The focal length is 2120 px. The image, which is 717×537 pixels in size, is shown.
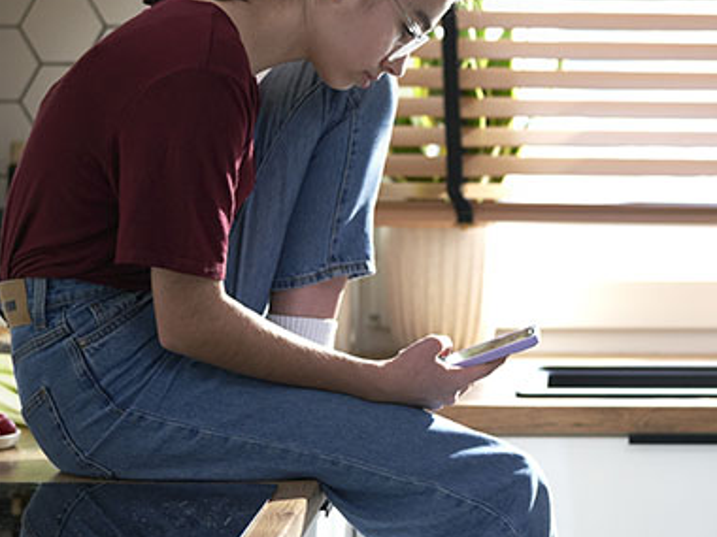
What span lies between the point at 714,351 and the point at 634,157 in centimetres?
34

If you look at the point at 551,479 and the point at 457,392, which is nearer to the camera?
the point at 457,392

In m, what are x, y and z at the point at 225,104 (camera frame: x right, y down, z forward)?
(-0.13, -0.16, 2.04)

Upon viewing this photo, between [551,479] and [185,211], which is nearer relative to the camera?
[185,211]

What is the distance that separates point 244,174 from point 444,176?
1.08 meters

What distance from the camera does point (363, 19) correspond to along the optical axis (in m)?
2.24

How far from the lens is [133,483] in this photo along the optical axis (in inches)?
86.8

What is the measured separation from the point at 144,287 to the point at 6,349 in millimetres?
667

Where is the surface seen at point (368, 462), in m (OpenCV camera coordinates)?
(0.01, 0.20, 2.14)

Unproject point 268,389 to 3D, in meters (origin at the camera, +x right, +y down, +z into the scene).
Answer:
(-0.09, 0.12, 2.18)

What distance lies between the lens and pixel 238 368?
2124mm

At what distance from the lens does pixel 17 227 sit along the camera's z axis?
2222 millimetres

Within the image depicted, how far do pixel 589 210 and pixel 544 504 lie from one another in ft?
3.68

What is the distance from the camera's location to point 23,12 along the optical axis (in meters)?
3.32

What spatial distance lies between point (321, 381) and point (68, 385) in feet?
0.84

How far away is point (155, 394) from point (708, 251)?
1456 millimetres

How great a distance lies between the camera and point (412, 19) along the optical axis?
2261 mm

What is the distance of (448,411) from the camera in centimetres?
273

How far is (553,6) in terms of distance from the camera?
326 cm

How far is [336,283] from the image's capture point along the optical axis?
8.18 feet
